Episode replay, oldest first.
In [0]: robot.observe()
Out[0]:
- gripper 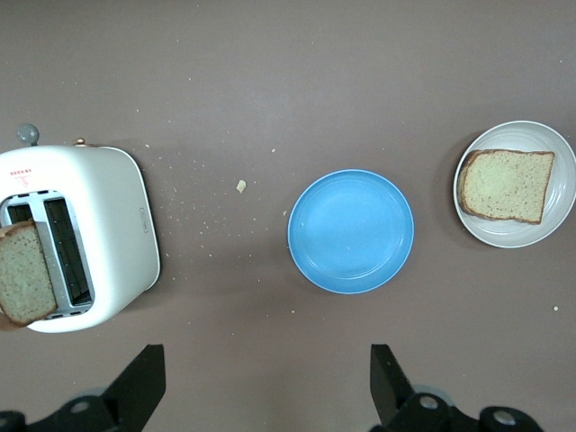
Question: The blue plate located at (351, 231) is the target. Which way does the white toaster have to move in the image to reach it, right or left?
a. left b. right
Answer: b

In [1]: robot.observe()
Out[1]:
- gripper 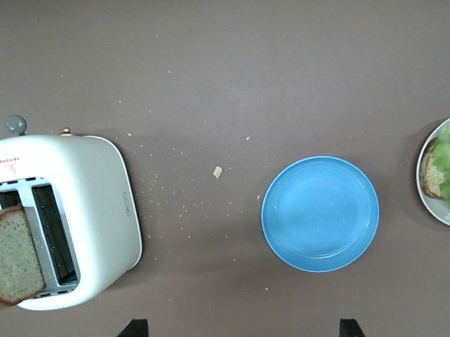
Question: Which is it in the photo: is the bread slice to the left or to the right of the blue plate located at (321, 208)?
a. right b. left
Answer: b

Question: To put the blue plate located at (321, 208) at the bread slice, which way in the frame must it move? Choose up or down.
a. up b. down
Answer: b

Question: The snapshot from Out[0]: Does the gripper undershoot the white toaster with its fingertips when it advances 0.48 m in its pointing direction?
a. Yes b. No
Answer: b

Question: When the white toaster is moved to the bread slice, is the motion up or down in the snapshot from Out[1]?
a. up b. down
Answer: b

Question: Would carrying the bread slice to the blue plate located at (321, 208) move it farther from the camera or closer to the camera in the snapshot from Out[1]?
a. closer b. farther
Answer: b

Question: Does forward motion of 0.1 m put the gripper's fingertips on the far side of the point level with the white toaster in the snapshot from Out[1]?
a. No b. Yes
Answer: a

